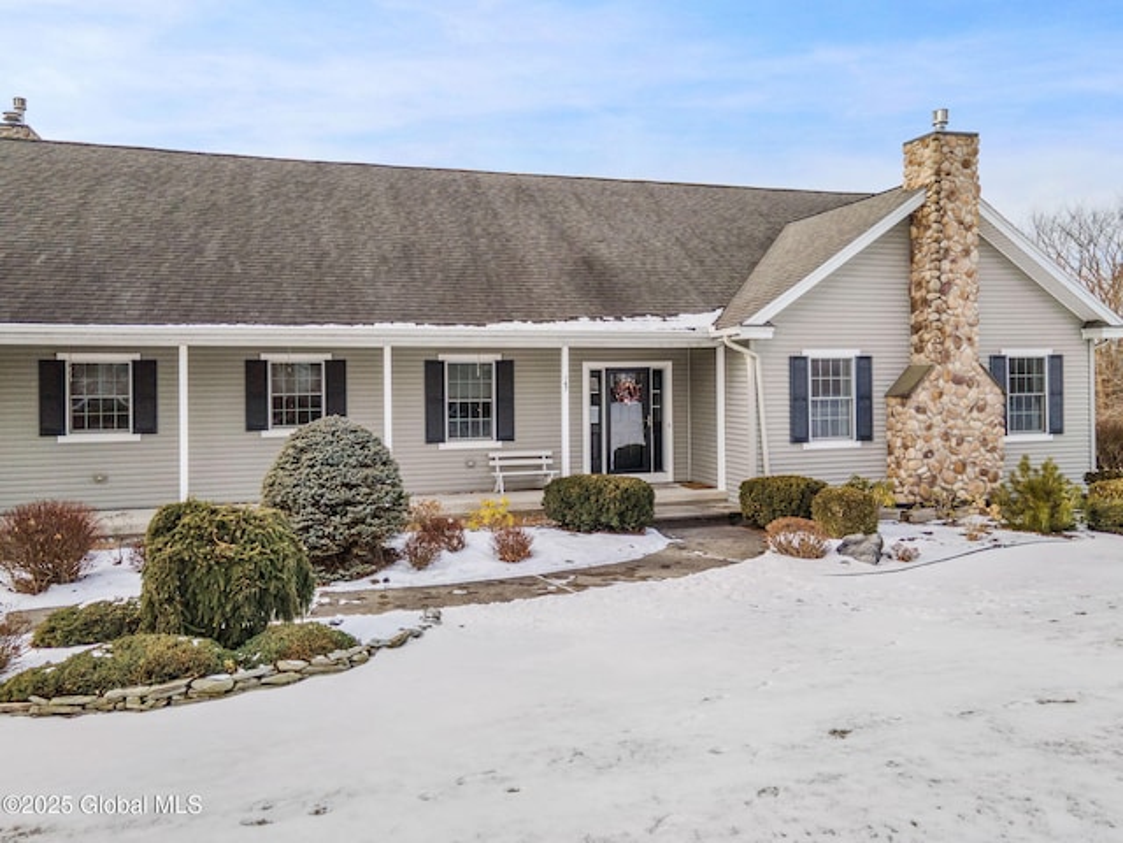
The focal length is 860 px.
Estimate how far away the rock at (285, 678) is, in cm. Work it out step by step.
Opposite edges: (260, 683), (303, 676)
Physical span: about 29.9 cm
Span in pixels = sqrt((303 - 260)^2 + (683 - 676)^2) = 44 px
Distance = focal length * physical span / span in pixels = 860 * 29.9 / 44 = 584.4 cm
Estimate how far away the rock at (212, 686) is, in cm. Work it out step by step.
Opposite edges: (190, 686), (234, 684)
Physical span: about 28.8 cm
Span in pixels = sqrt((234 - 190)^2 + (686 - 684)^2) = 44 px
Distance = focal length * physical span / span in pixels = 860 * 28.8 / 44 = 562.9 cm
